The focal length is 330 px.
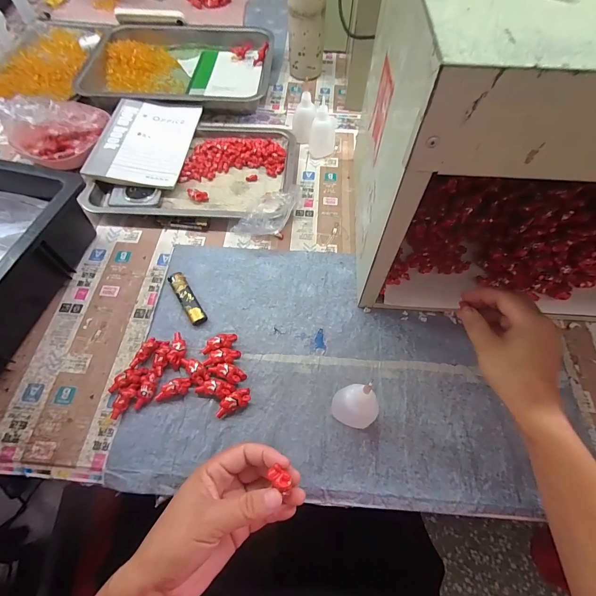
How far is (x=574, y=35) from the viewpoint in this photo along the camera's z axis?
0.195 metres

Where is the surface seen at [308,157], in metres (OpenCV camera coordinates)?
(0.018, -0.243, 0.563)

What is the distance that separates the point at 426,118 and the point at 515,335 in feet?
0.698

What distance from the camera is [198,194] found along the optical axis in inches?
19.58

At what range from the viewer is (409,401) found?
36.5 centimetres

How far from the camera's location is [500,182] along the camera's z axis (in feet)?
1.565

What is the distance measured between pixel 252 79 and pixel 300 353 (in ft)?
1.867

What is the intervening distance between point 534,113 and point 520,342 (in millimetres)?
191

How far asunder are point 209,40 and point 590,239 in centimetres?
78.7

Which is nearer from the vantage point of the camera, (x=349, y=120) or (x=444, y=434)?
(x=444, y=434)

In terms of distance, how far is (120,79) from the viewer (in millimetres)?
639

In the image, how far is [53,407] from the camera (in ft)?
1.184

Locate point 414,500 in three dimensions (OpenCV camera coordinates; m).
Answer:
(0.114, 0.199, 0.321)

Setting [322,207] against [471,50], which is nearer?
[471,50]

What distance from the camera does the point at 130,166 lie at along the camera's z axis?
0.506m

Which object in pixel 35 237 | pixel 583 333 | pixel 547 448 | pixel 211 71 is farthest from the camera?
pixel 211 71

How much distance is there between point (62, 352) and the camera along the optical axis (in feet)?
1.279

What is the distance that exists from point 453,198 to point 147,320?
1.479ft

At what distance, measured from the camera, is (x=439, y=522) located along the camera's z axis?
88.9cm

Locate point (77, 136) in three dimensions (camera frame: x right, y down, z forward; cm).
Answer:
(-34.8, -25.4, 51.6)

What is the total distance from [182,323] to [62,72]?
0.611 metres

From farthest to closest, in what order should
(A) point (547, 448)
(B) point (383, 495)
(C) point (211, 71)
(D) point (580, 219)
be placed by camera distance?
(C) point (211, 71), (D) point (580, 219), (B) point (383, 495), (A) point (547, 448)

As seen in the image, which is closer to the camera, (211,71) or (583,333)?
(583,333)
